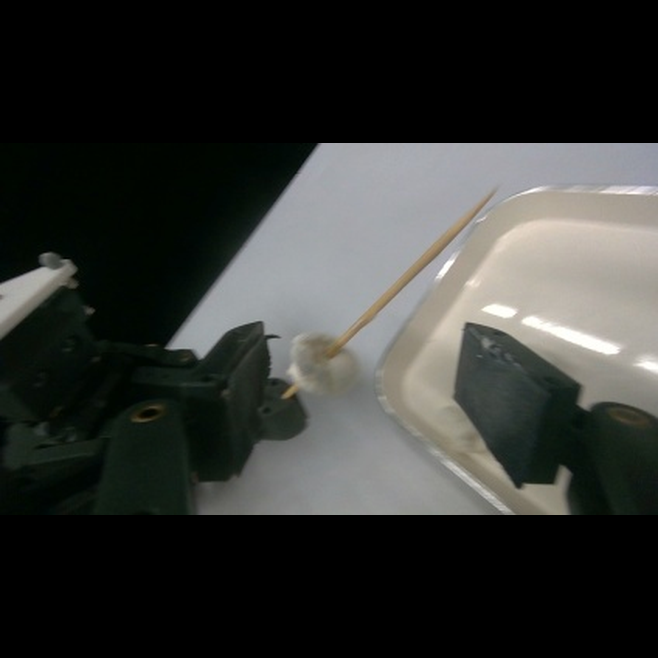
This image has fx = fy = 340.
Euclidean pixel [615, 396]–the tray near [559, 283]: 6.1 cm
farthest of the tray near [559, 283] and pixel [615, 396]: The tray near [559, 283]
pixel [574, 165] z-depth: 19.8 cm
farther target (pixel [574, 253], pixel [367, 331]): Pixel [367, 331]
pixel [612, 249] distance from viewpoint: 16.2 cm
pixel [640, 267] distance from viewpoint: 15.1 cm
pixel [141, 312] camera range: 83.3 cm
